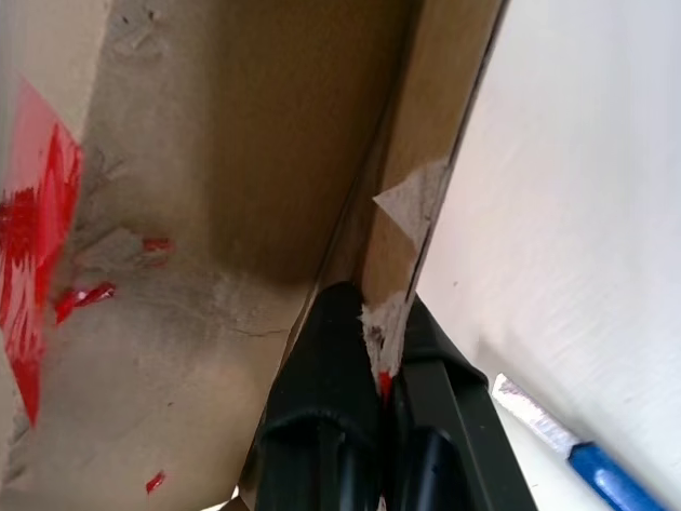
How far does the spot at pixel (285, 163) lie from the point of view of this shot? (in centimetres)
Around 8.5 centimetres.

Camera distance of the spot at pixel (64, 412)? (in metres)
0.076 metres, roughly.

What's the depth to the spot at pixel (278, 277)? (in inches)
Around 3.8 inches.

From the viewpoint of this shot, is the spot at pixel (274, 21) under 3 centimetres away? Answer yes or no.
No.

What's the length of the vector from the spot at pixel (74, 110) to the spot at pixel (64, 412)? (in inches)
Close to 2.1 inches.

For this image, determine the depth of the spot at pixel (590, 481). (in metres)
Roughly 0.182 metres from the viewpoint.

